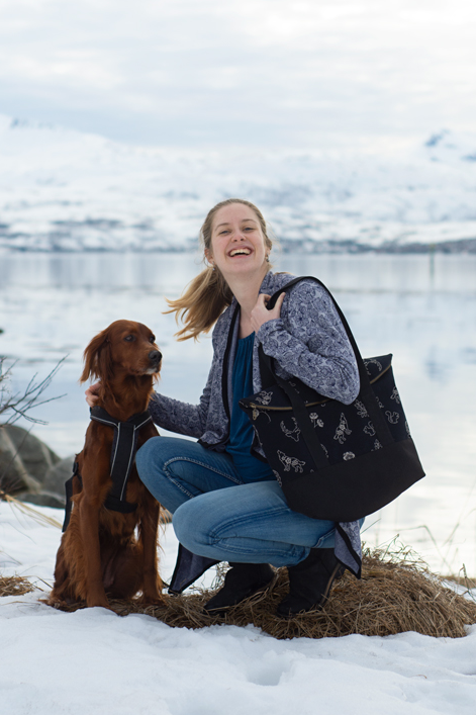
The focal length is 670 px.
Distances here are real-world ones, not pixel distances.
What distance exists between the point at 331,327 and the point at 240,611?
1189 millimetres

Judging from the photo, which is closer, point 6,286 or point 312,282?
point 312,282

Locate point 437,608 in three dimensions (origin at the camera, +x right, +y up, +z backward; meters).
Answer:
(0.81, -1.02, -2.74)

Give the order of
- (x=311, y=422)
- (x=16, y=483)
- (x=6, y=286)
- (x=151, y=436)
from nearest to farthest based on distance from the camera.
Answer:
1. (x=311, y=422)
2. (x=151, y=436)
3. (x=16, y=483)
4. (x=6, y=286)

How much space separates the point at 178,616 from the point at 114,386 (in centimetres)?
95

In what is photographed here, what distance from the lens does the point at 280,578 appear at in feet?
9.64

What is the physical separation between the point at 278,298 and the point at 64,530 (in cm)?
137

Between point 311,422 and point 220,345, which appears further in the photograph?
point 220,345

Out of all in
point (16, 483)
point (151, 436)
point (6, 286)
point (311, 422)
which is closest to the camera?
point (311, 422)

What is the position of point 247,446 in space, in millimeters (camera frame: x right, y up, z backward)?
(39, -378, -2850)

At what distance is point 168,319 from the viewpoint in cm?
1881

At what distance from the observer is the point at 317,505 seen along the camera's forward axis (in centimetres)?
238

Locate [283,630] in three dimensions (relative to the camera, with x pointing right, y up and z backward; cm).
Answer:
(17, -103, -254)

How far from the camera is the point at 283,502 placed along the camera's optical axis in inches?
98.5

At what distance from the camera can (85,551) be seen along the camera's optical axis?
2.73 meters

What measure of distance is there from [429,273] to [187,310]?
4839 centimetres

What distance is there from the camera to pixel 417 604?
2.74 m

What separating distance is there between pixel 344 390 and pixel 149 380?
89 centimetres

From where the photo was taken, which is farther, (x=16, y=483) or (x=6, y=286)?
(x=6, y=286)

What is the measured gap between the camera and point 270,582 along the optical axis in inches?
113

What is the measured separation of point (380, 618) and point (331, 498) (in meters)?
0.61

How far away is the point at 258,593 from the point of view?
9.06 ft

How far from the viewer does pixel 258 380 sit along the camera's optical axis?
266 centimetres
